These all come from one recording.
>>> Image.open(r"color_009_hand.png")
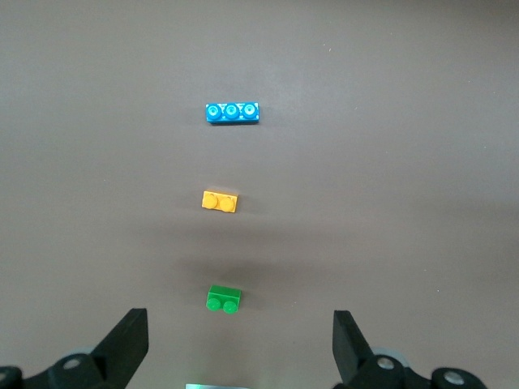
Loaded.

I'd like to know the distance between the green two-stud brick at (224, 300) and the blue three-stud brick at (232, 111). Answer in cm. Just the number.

35.7

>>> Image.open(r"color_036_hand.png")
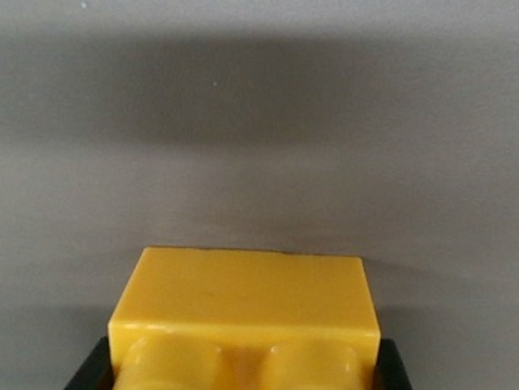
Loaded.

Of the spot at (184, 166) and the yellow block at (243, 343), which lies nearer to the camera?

yellow block at (243, 343)

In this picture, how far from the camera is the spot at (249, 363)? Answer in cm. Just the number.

13.6

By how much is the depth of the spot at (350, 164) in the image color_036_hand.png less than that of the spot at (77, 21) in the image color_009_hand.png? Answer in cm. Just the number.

41.6

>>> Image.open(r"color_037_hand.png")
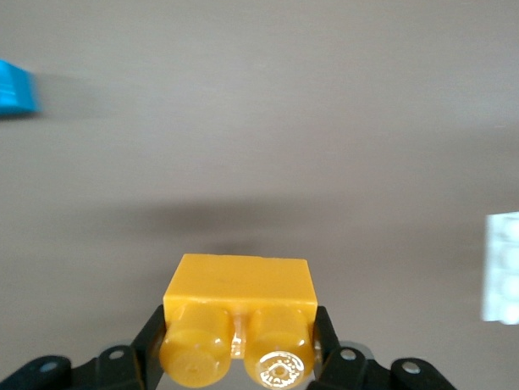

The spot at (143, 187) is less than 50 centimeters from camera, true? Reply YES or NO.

YES.

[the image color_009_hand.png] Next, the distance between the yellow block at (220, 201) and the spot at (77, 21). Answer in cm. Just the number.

42.0

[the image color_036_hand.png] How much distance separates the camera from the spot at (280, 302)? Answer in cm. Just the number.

14.2

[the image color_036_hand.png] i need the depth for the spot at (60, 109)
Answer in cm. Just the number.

15.1

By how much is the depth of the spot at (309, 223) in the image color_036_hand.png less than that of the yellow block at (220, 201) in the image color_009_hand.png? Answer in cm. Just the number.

42.0

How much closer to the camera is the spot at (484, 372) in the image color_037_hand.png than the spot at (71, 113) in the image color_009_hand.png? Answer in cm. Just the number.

20.6

